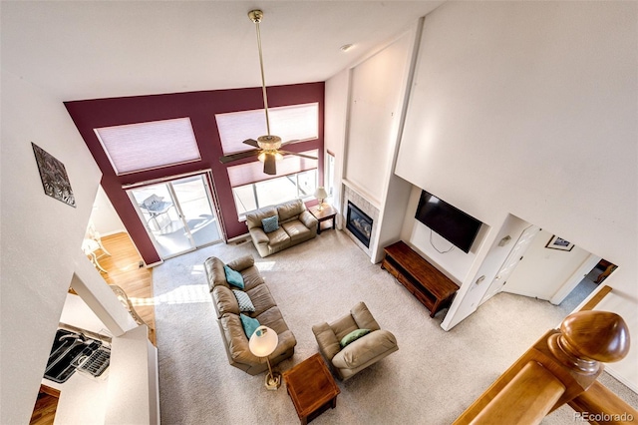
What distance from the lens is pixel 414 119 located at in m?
3.79

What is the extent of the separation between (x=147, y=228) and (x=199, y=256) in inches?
49.2

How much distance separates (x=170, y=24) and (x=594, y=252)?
444 centimetres

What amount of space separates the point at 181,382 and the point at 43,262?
2736 millimetres

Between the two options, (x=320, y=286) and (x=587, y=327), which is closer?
(x=587, y=327)

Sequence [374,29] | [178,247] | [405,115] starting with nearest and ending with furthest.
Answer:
[374,29] → [405,115] → [178,247]

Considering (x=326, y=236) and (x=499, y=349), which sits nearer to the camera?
(x=499, y=349)

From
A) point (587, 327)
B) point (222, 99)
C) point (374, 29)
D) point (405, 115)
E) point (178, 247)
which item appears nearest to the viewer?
point (587, 327)

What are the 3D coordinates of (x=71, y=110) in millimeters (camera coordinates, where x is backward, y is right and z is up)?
(-3803, -3682, 1519)

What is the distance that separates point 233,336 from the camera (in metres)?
3.55

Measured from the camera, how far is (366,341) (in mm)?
3418

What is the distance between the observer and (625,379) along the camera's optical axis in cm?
276

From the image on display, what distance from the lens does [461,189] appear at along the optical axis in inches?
136

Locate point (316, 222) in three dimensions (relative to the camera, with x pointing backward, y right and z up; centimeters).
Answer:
(-620, -6, -25)

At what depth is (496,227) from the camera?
3.16 m

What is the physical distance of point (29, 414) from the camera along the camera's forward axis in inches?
64.9

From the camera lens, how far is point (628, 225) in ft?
7.14

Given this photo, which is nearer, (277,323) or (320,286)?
(277,323)

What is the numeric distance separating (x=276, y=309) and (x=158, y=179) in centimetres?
334

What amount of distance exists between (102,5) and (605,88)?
156 inches

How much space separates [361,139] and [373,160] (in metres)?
0.52

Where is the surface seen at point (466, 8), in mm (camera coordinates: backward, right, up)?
(-2803, 1611, 2233)

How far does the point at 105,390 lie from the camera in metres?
3.15
